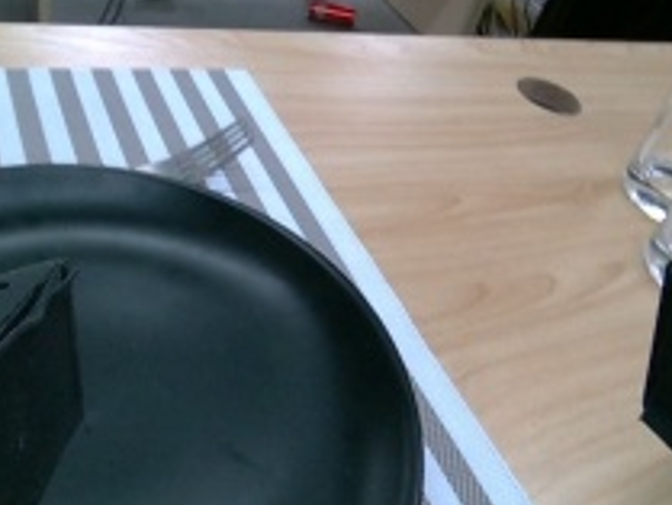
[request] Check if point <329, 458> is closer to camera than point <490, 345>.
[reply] Yep.
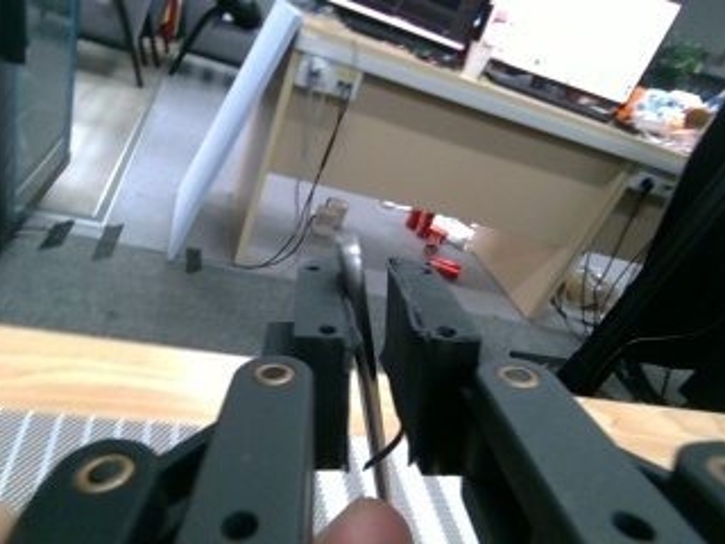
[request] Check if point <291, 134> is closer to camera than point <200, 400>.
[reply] Nope.
